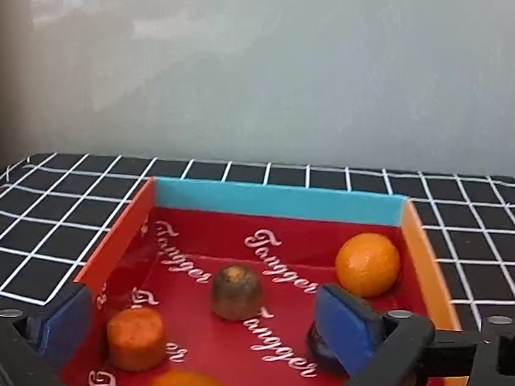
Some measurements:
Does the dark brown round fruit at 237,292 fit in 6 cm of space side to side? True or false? True
